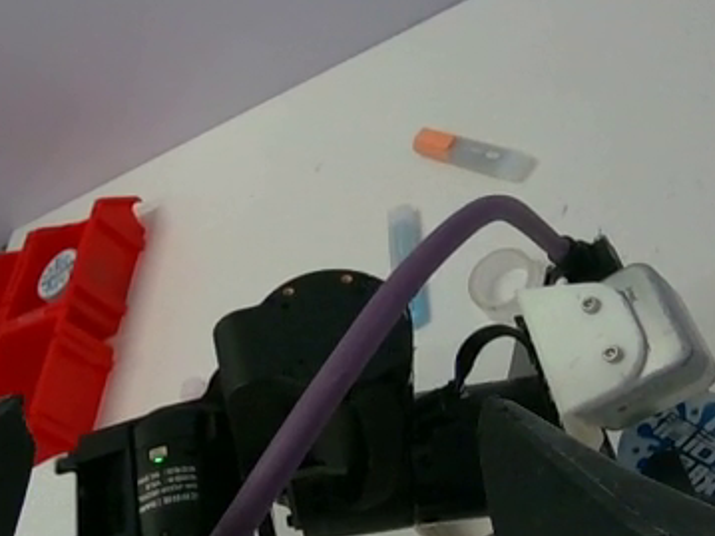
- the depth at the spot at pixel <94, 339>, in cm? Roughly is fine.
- Around 78 centimetres
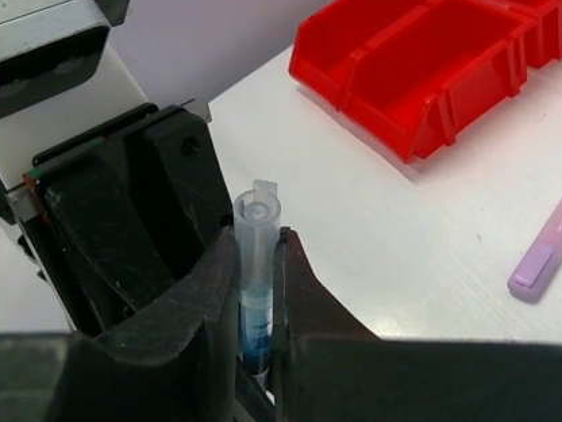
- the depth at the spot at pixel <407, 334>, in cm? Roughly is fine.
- Around 44 centimetres
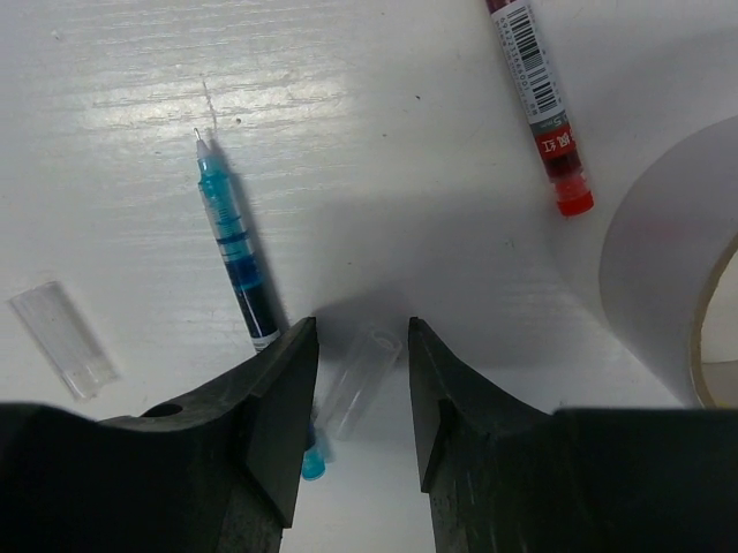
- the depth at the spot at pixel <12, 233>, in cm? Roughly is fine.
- Around 14 centimetres
